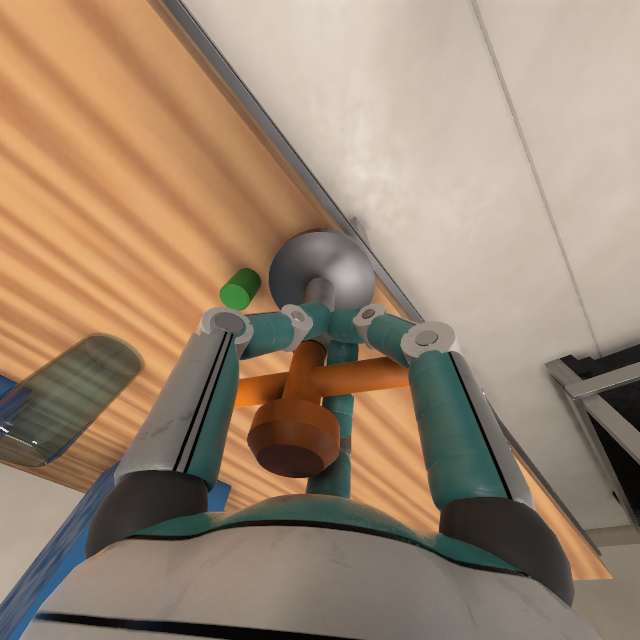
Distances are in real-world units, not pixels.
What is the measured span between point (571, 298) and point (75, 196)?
64.75 inches

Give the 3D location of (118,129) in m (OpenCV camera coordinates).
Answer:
(-0.157, -0.149, 0.184)

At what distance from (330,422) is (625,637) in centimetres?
422.6

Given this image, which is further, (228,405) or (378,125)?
(378,125)

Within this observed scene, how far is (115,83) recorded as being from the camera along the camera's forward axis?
0.168 m

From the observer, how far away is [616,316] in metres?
1.123

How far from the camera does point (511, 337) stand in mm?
1237

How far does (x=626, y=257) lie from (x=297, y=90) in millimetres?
1446

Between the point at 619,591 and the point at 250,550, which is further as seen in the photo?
the point at 619,591

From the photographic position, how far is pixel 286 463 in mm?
97

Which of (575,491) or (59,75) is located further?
(575,491)

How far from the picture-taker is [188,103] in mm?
171

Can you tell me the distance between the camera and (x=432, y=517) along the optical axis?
56.2 cm

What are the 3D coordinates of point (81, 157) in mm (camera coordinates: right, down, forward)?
(-199, -136, 196)

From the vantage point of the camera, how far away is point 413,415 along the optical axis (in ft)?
1.154

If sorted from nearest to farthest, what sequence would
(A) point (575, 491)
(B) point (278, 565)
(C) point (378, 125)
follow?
(B) point (278, 565), (C) point (378, 125), (A) point (575, 491)

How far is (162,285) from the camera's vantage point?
26.0 centimetres

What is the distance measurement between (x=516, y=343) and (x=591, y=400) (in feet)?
1.192

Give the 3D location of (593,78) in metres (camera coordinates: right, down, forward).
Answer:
(0.819, -0.723, 0.704)

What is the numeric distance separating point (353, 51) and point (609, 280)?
53.98 inches

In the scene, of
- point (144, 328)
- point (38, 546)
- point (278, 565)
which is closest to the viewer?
point (278, 565)

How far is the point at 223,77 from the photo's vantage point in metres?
0.199

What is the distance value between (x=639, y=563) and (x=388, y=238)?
3.943m
